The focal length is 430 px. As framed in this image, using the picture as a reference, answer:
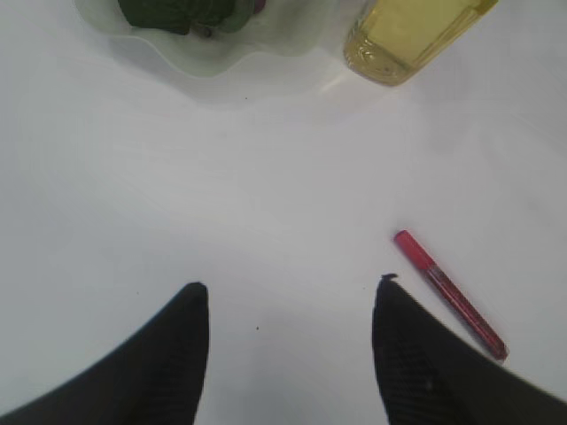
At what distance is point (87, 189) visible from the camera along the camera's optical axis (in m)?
0.31

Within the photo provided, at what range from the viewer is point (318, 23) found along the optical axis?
30.6 centimetres

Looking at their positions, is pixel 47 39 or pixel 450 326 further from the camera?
pixel 450 326

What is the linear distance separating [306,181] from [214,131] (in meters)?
0.08

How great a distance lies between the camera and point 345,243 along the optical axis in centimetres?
33.9

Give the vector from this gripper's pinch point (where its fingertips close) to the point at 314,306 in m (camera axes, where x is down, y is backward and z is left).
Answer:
(0.050, -0.209, -0.021)

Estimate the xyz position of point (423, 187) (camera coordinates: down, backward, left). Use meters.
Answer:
(-0.009, -0.354, -0.114)

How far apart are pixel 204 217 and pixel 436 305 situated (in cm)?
19.4

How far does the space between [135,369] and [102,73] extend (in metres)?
0.29

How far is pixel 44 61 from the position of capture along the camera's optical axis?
31.7cm

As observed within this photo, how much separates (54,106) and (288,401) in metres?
0.27

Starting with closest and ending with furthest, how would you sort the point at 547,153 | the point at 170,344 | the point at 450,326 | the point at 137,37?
the point at 170,344 < the point at 137,37 < the point at 450,326 < the point at 547,153

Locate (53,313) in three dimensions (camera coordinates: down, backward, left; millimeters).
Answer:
(79, -301, 158)

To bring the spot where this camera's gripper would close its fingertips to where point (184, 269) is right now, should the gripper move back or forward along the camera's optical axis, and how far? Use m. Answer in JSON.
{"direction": "forward", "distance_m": 0.197}

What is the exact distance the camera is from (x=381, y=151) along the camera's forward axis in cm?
35.2

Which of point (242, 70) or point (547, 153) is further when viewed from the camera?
point (547, 153)

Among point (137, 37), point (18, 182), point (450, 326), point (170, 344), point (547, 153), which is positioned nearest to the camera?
point (170, 344)

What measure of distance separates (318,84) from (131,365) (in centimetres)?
30.2

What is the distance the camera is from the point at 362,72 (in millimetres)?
352

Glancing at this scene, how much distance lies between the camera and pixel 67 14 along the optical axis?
32.3 centimetres

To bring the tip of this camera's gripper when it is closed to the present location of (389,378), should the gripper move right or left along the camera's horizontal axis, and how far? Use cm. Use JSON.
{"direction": "right", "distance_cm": 2.3}

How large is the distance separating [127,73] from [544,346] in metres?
0.39

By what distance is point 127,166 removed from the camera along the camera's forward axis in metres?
0.32

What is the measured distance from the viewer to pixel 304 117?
0.34 meters

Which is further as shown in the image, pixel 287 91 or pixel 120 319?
pixel 287 91

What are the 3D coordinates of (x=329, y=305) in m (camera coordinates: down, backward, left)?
(0.081, -0.332, -0.034)

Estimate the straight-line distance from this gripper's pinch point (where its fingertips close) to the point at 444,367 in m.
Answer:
0.05
